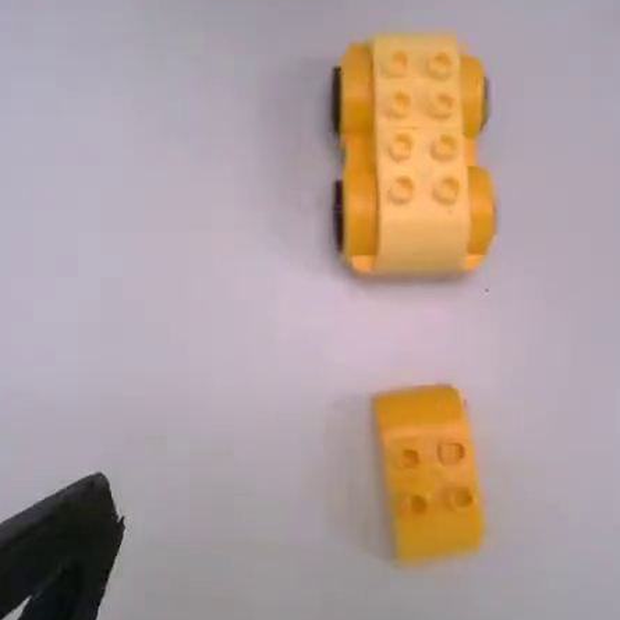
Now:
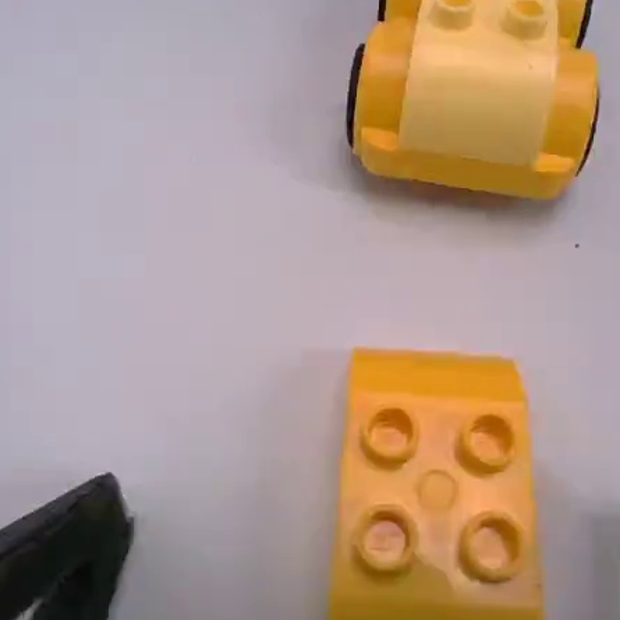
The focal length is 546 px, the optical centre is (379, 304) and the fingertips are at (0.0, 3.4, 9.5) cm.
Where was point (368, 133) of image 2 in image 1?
[356, 258]
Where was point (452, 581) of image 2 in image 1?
[445, 513]
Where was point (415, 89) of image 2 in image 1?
[386, 238]
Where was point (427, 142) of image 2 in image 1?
[395, 266]
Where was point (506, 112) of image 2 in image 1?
[442, 248]
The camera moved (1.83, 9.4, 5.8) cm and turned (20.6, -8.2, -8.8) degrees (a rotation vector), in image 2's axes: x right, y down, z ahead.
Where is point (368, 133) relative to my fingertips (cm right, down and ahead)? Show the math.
In image 1: (356, 258)
Lens distortion: small
Without the rotation = (356, 258) rotated by (-20.6, 8.2, 8.8) degrees = (427, 461)
Disparity in y = 461 - 133 = 328 px
Pixels from centre = 461 - 304 = 157 px
Depth = (focal length * move down - pixels from centre * move ahead) / disparity = (546 * 9.4 - 157 * 5.8) / 328 = (5132.4 - 910.6) / 328 = 4221.8 / 328 = 12.9 cm
Right of the camera = (x - centre x) * depth / focal length = (368 - 379) * 12.9 / 546 = -0.3 cm
Down from the camera = (y - centre y) * depth / focal length = (133 - 304) * 12.9 / 546 = -4.0 cm
From the fingertips = (right, down, depth) - fingertips = (-0.3, -4.0, 12.9) - (0.0, 3.4, 9.5) = (-0.3, -7.4, 3.4) cm
Would closing now pinch that exact spot? no
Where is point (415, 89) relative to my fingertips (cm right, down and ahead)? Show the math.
In image 1: (386, 238)
Lens distortion: small
Without the rotation = (386, 238) rotated by (-20.6, 8.2, 8.8) degrees = (461, 445)
Disparity in y = 445 - 89 = 356 px
Pixels from centre = 445 - 304 = 141 px
Depth = (focal length * move down - pixels from centre * move ahead) / disparity = (546 * 9.4 - 141 * 5.8) / 356 = (5132.4 - 817.8) / 356 = 4314.6 / 356 = 12.1 cm
Right of the camera = (x - centre x) * depth / focal length = (415 - 379) * 12.1 / 546 = 0.8 cm
Down from the camera = (y - centre y) * depth / focal length = (89 - 304) * 12.1 / 546 = -4.8 cm
From the fingertips = (right, down, depth) - fingertips = (0.8, -4.8, 12.1) - (0.0, 3.4, 9.5) = (0.8, -8.2, 2.6) cm
Would closing now pinch that exact spot? no
